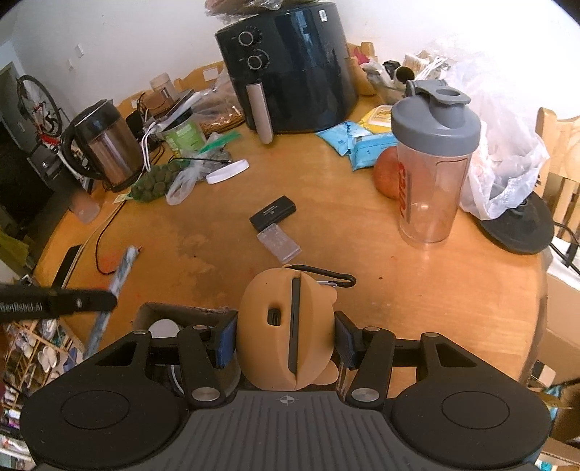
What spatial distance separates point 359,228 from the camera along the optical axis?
0.369 m

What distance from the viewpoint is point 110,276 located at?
45.9 centimetres

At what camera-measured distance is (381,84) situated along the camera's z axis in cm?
44.5

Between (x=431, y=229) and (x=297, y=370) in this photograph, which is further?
(x=431, y=229)

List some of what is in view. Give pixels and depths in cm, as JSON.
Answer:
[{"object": "tan rubbery case", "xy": [279, 326], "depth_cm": 10.8}]

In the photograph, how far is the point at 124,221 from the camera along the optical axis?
0.562 meters

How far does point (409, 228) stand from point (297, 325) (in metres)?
0.254

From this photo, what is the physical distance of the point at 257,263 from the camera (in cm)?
37.9

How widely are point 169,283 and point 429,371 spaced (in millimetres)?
408

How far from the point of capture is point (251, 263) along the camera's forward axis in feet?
1.255

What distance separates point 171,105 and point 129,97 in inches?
38.46

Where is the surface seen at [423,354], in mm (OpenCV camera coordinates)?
(43, 32, 73)

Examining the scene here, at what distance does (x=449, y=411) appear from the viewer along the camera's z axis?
0.046m

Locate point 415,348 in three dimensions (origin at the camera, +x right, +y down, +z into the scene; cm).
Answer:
(4.4, 3.3, 8.2)

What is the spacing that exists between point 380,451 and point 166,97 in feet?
2.244

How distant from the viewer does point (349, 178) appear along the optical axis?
43.7cm

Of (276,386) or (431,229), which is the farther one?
(431,229)

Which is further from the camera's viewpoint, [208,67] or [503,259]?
[208,67]
